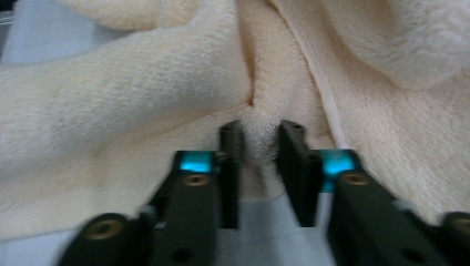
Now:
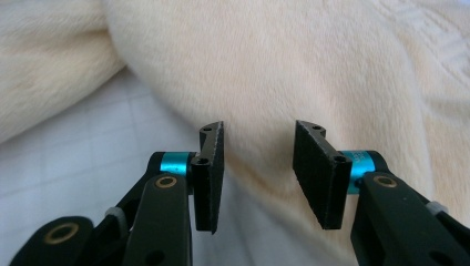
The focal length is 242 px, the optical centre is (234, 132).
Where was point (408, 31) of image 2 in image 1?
out of view
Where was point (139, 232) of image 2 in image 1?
on the gripper
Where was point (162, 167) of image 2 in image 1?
on the gripper
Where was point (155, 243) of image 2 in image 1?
on the gripper
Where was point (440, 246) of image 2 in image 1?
on the gripper
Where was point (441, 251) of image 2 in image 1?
on the gripper
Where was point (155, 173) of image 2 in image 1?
on the gripper
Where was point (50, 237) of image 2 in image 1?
on the gripper
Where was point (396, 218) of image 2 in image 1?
on the gripper
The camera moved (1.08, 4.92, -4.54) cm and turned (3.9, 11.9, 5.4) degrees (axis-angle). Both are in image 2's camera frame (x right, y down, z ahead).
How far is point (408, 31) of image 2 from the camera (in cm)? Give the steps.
Match in image 1: out of view, so can't triangulate
Depth by eye ≈ 20.7 cm
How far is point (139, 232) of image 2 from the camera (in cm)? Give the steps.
Match in image 1: it moves with the camera, so can't triangulate
Depth by eye ≈ 5.0 cm
